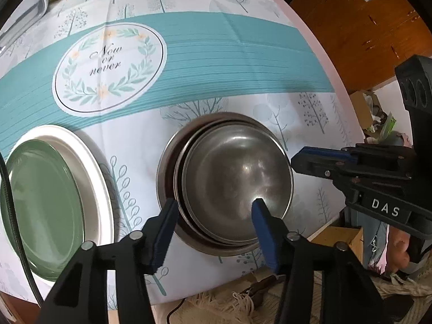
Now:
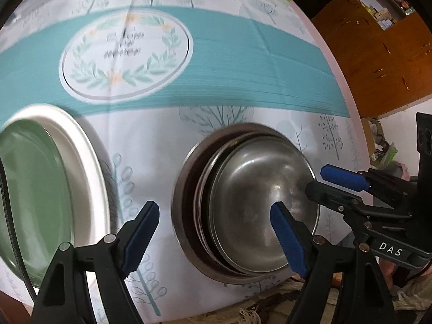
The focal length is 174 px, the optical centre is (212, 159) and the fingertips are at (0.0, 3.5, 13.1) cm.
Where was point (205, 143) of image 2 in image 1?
[180, 135]
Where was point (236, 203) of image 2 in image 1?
[212, 184]
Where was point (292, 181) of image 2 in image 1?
[263, 158]
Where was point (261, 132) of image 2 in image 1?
[229, 119]
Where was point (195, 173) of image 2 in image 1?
[173, 162]
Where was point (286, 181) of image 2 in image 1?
[258, 159]
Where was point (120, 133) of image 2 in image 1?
[113, 138]
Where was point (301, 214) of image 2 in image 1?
[276, 186]
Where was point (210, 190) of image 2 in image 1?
[182, 174]
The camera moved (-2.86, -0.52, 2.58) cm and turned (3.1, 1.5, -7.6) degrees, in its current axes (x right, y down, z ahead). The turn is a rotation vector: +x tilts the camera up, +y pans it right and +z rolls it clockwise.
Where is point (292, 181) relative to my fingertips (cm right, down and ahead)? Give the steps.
In image 1: (263, 158)
Lens distortion: too large to triangulate
Estimated depth ~ 14.3 cm
Right of the camera ~ 7.1 cm
Down from the camera ~ 2.0 cm
From the fingertips = (right, down, depth) - fingertips = (7.1, 2.0, 14.3) - (0.0, 3.5, 13.1) = (7.1, -1.5, 1.2) cm
Between the fingers? no
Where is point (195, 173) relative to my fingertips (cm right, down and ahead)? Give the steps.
In image 1: (173, 162)
Lens distortion: small
Corrected for the turn = (173, 162) rotated by (-3.1, -1.5, 7.6) degrees = (167, 166)
Disparity in x = 167 - 195 = -28 px
Pixels from centre = 167 - 212 = -45 px
Depth = (focal length * move right - pixels from centre * move ahead) / disparity = (174 * (-2.86) - (-45) * 2.58) / (-28) = (-497.64 - (-116.1)) / (-28) = -381.54 / (-28) = 13.6 cm
Right of the camera = (x - centre x) * depth / focal length = (195 - 212) * 13.6 / 174 = -1.3 cm
Down from the camera = (y - centre y) * depth / focal length = (173 - 159) * 13.6 / 174 = 1.1 cm
From the fingertips = (right, down, depth) - fingertips = (-1.3, 1.1, 13.6) - (0.0, 3.5, 13.1) = (-1.3, -2.4, 0.5) cm
Between the fingers? no
